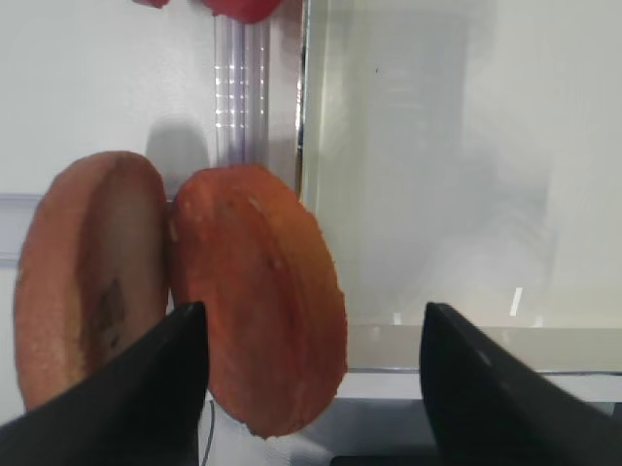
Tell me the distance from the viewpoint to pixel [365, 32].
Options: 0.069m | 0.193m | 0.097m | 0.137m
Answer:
0.193m
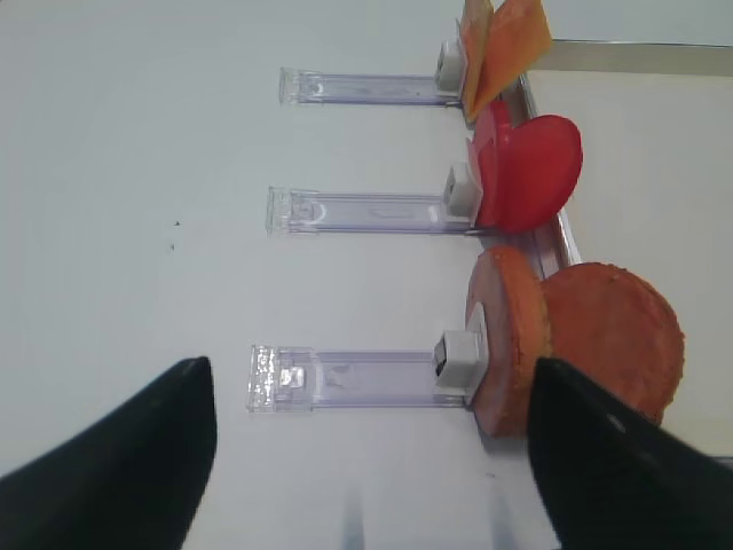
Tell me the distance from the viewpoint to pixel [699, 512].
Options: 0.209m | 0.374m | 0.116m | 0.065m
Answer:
0.065m
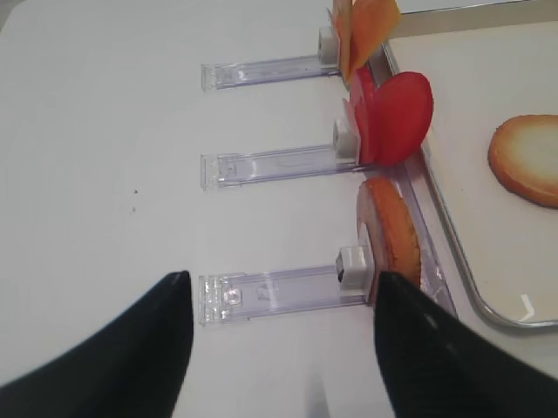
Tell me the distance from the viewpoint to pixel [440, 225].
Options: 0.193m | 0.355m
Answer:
0.355m
